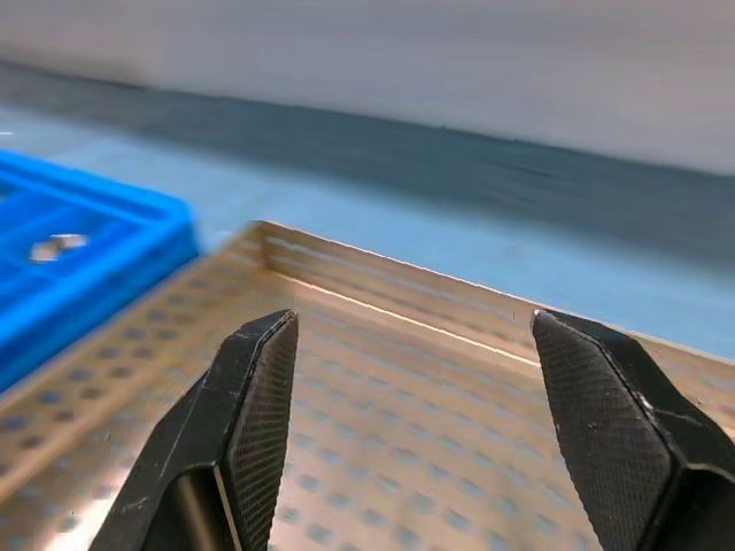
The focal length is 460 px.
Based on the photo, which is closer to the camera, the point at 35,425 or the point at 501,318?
the point at 35,425

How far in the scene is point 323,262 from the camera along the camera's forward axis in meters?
0.280

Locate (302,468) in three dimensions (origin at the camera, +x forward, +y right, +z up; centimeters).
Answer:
(19.4, -2.5, -8.3)

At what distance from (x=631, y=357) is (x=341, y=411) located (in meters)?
0.161

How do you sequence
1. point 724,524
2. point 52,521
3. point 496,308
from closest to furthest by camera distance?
point 724,524 → point 52,521 → point 496,308

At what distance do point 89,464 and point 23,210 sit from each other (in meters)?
0.211

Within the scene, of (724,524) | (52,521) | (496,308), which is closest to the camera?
(724,524)

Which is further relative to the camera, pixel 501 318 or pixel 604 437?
pixel 501 318

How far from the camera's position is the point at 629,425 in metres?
0.066

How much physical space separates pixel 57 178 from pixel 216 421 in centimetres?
31.6

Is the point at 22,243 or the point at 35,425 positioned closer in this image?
the point at 35,425

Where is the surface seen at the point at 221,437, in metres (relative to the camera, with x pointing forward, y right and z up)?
(0.061, -0.019, -0.022)

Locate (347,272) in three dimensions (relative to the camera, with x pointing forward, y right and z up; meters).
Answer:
(0.274, -0.007, 0.002)

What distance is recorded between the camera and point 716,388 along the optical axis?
196 mm

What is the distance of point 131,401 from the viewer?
0.732 ft

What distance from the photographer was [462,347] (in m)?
0.245

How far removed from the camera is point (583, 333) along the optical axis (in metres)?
0.082

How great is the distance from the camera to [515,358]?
23.7 centimetres

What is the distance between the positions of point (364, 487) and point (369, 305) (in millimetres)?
109

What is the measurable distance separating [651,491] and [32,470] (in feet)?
0.761

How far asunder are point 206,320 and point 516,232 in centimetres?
21.9

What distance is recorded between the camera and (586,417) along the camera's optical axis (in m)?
0.078

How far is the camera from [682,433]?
6.0cm
